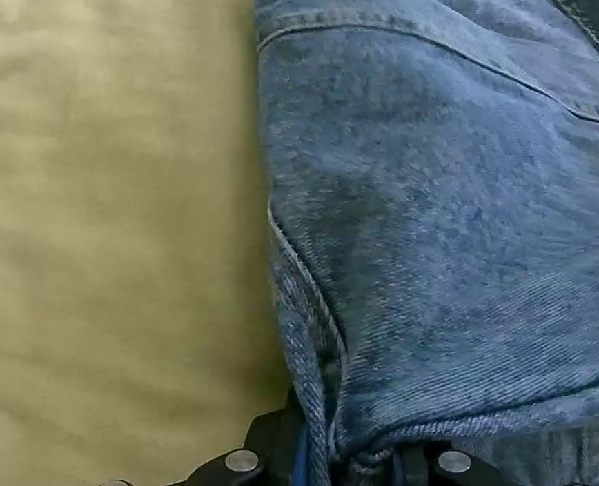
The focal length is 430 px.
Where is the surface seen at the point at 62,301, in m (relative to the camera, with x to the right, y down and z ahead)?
(-0.080, 0.018, 0.126)

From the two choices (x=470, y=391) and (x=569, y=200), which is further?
(x=569, y=200)

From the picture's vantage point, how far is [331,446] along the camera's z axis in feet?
0.310

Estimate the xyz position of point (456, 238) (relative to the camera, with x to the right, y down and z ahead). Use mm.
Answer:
(47, -2, 120)

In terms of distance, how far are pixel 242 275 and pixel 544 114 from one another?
5.83 inches

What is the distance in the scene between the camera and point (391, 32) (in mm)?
157

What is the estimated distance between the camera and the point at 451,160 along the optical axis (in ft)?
0.434

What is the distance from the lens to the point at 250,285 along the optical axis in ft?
0.436

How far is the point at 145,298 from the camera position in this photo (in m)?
0.129

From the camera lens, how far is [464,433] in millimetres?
95

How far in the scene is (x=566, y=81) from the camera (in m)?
0.175

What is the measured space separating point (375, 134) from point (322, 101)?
22 mm

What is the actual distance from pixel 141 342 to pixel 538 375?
120 mm

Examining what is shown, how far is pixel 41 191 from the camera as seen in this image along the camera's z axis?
142 millimetres

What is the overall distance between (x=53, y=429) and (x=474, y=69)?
0.694ft

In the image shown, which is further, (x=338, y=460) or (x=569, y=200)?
(x=569, y=200)

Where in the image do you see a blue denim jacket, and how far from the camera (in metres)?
(513, 191), 0.135 metres

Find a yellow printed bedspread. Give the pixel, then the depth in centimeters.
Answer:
(30, 219), 13.7 centimeters

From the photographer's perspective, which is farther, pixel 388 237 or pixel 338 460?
pixel 388 237
